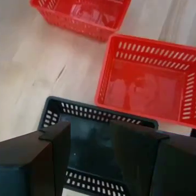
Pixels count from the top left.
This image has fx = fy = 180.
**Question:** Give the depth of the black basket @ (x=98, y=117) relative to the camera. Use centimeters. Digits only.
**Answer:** 28.4

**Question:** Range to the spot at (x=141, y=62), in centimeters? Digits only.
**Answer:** 32.2

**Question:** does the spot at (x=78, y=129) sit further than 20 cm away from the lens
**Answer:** yes

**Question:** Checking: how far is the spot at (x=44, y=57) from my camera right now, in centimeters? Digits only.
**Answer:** 32.3

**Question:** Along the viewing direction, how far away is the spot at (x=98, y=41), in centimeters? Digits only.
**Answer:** 33.6

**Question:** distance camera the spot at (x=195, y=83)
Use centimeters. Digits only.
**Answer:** 29.7

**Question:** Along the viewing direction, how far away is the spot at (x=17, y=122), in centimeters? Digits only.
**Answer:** 29.1

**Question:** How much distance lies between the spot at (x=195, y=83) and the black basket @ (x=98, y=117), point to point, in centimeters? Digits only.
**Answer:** 16.1

